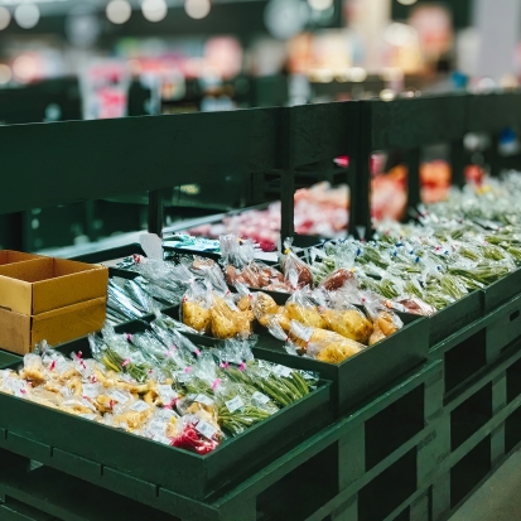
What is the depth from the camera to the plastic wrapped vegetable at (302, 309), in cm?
283.6
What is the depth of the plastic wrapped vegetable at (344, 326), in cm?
278.3
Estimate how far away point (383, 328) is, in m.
2.754
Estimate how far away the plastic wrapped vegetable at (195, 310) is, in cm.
280.3
